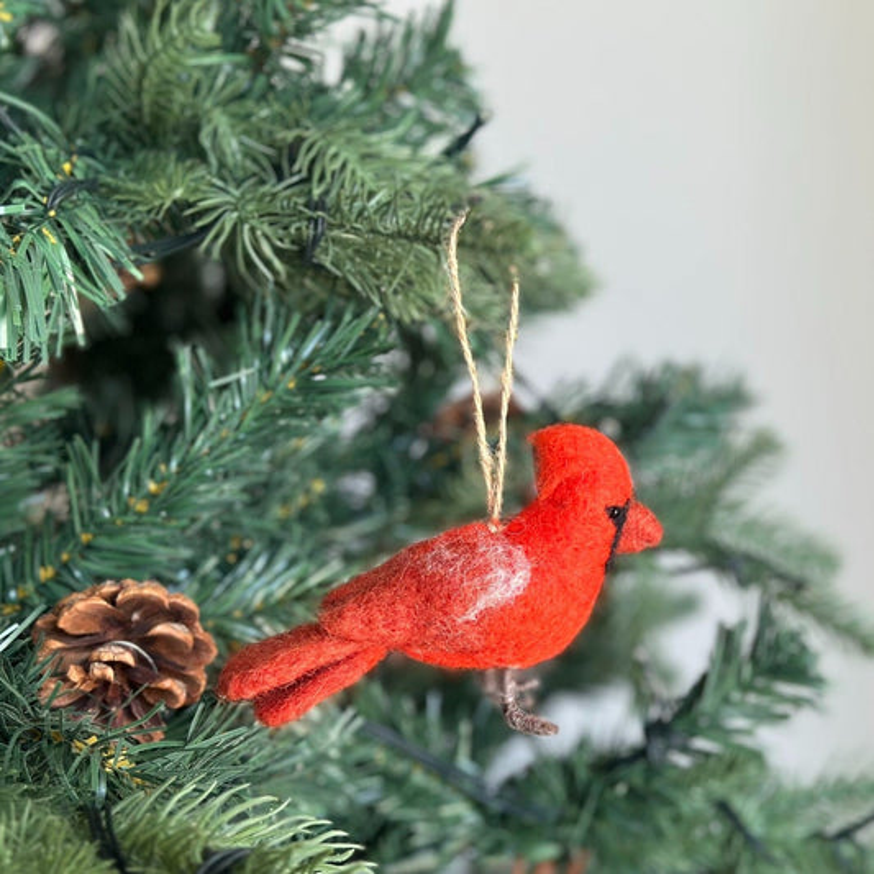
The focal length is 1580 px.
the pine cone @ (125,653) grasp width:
0.045 m
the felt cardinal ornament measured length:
0.112 m
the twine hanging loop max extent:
0.081 m
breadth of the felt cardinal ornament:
0.054 m
